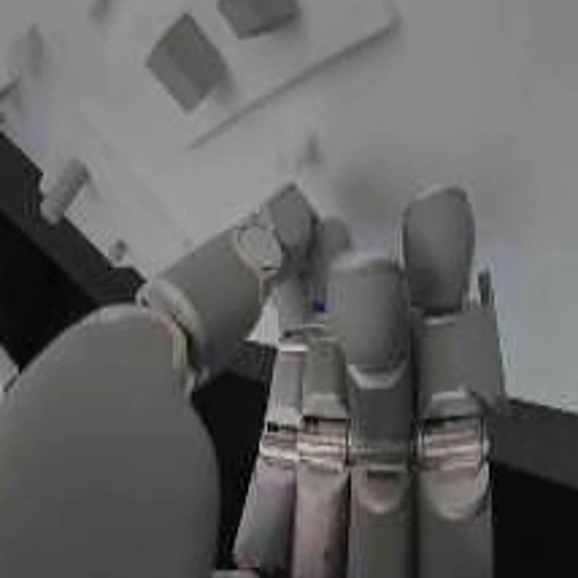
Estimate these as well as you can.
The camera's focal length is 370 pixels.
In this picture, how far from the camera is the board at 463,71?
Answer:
0.094 m
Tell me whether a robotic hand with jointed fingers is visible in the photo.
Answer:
Yes, a robotic hand with jointed fingers is visible.
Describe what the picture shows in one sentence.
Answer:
A grey robotic hand reaches over a pale work surface with a few small objects on it, including two dark blocky shapes on a light, flat piece near the top.
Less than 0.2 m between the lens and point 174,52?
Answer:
yes
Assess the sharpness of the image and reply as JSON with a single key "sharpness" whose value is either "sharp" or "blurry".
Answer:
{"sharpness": "blurry"}
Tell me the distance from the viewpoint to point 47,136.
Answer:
0.232 m
